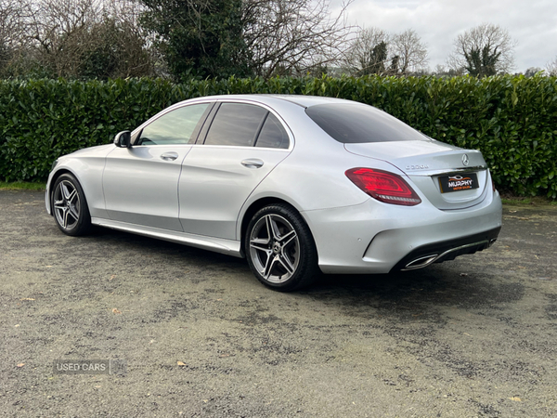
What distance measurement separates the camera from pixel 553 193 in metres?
9.62

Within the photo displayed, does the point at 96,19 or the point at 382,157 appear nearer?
the point at 382,157

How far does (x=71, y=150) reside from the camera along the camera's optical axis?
11.0 m

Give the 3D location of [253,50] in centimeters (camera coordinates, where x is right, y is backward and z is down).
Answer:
(-72, -1656, -466)

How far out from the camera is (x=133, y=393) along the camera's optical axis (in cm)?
291

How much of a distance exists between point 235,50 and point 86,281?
1213 cm

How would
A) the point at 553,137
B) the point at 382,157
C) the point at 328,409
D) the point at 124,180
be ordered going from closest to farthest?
the point at 328,409 < the point at 382,157 < the point at 124,180 < the point at 553,137

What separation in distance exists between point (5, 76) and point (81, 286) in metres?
15.1

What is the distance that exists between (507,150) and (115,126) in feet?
23.5

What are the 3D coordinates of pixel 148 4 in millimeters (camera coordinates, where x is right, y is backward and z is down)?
(-3649, -15859, -5767)

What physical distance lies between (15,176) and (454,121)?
871cm

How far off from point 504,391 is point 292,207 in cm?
209

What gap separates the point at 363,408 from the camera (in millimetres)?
2787

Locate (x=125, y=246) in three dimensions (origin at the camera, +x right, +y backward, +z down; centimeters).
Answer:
(-171, -629, 42)

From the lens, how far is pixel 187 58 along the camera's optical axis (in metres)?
15.9

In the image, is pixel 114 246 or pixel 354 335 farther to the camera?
pixel 114 246

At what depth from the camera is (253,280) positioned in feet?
16.6

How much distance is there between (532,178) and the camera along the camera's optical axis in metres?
9.80

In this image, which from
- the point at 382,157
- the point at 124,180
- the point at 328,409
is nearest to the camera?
the point at 328,409

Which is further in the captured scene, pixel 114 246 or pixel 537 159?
pixel 537 159

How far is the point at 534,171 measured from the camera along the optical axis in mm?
9617

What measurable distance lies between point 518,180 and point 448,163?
244 inches

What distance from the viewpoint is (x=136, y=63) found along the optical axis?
17.2m
